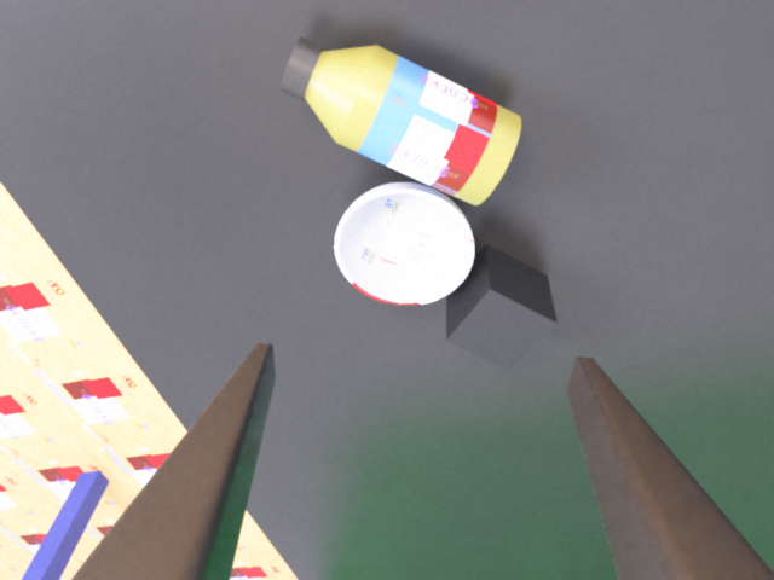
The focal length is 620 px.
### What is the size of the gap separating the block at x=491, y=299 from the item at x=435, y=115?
about 2.1 inches

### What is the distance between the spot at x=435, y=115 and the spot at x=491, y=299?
about 4.9 inches

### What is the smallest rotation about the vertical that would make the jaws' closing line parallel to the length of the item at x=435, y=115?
about 22°

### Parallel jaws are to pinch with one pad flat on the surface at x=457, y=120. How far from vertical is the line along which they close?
about 43°

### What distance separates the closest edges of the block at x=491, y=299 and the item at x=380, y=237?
about 0.4 inches

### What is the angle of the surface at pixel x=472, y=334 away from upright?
about 90°

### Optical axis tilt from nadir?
about 38°

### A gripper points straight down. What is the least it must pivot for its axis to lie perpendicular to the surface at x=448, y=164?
about 5°

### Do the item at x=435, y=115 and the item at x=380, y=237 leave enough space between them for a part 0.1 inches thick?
yes

